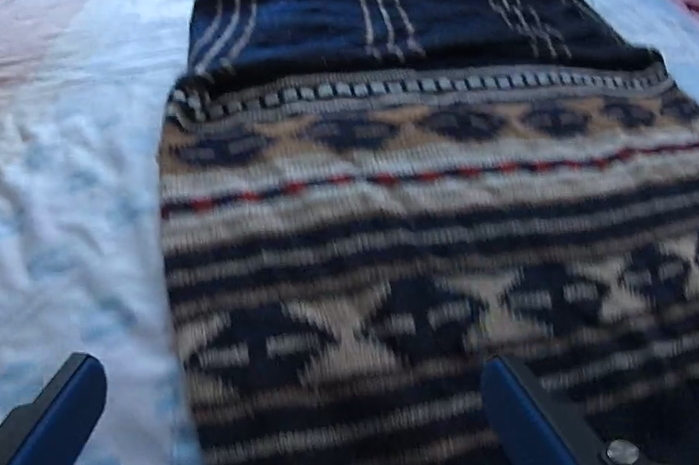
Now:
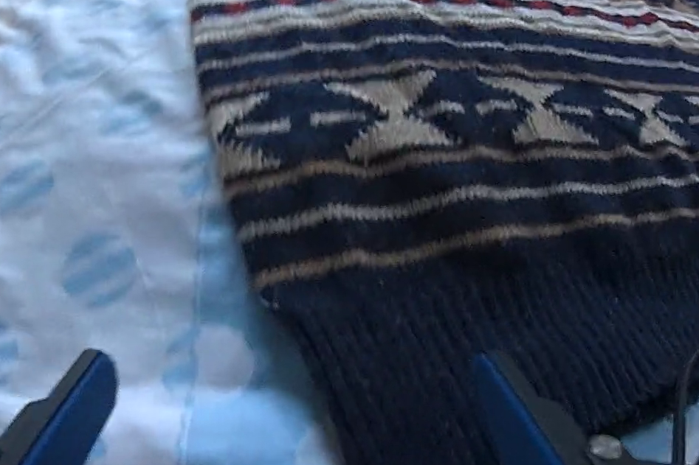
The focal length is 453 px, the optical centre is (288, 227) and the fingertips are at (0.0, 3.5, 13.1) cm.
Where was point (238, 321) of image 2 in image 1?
out of view
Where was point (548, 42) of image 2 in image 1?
[512, 217]
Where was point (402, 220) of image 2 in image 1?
[347, 444]
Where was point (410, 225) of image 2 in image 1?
[353, 448]
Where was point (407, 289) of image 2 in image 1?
out of view
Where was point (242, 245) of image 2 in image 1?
out of view
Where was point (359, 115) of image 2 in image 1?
[312, 339]
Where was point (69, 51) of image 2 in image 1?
[49, 239]
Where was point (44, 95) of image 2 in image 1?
[29, 289]
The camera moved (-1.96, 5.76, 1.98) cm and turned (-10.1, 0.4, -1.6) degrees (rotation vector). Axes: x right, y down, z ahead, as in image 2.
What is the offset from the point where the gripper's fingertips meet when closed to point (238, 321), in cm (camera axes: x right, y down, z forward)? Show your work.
Match in image 1: out of view, so can't triangulate
Depth ≈ 14.1 cm
Right of the camera = (x - centre x) × depth / focal length = (238 - 288) × 14.1 / 453 = -1.6 cm
Down from the camera = (y - centre y) × depth / focal length = (321 - 227) × 14.1 / 453 = 2.9 cm
Offset = (right, down, depth) - fingertips = (-1.6, 2.9, 14.1) - (0.0, 3.5, 13.1) = (-1.6, -0.6, 1.0) cm
Between the fingers? maybe
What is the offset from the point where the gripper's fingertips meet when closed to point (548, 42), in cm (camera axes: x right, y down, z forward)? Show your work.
Match in image 1: (512, 217)
Lens distortion: too large to triangulate
Depth ≈ 19.6 cm
Right of the camera ≈ 13.7 cm
Down from the camera ≈ -9.8 cm
Offset = (right, down, depth) - fingertips = (13.7, -9.8, 19.6) - (0.0, 3.5, 13.1) = (13.7, -13.3, 6.5) cm
Between the fingers? no
